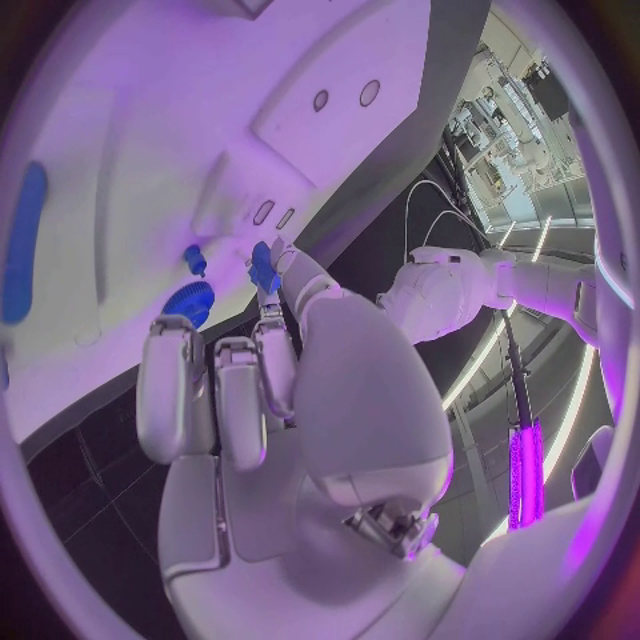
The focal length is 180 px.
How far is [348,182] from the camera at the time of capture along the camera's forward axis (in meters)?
0.22

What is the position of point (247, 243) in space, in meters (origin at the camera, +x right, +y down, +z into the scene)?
(-0.069, -0.063, 0.173)

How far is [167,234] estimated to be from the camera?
88 mm

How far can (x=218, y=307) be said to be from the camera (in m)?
0.24

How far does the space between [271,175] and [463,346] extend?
1.30m

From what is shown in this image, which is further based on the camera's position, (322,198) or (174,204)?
(322,198)

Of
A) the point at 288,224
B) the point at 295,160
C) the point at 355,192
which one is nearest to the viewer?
the point at 295,160

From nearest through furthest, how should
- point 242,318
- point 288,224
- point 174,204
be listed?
point 174,204 < point 288,224 < point 242,318

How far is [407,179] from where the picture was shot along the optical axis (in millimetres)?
413

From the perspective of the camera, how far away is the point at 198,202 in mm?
91

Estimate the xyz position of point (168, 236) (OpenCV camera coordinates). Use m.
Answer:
(-0.095, -0.043, 0.090)

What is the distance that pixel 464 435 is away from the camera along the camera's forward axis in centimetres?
171.9

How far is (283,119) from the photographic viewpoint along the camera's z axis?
0.08 m

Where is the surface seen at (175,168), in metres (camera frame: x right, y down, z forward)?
(-0.070, -0.061, 0.063)

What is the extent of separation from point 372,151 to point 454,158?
49.7 centimetres

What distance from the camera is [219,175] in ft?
0.28

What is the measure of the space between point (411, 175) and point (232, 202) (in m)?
0.53

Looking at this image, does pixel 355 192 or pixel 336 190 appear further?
pixel 355 192

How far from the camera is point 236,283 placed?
226 millimetres

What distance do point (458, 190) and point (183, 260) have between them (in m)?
0.78

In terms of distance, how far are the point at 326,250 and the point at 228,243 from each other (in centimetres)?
33.1

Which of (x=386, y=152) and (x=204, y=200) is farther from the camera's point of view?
(x=386, y=152)

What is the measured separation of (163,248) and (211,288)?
7.8 cm
